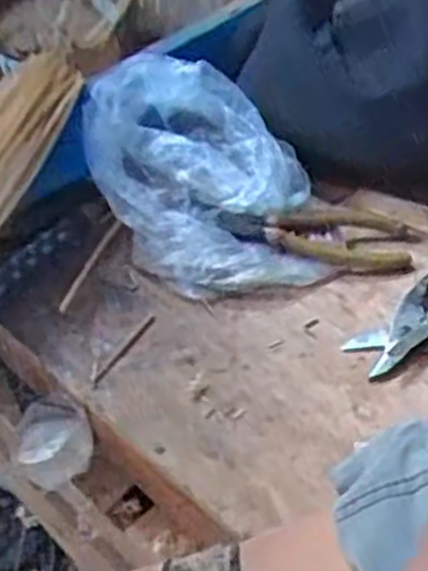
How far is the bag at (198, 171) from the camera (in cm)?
61.9
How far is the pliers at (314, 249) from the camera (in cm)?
61.7
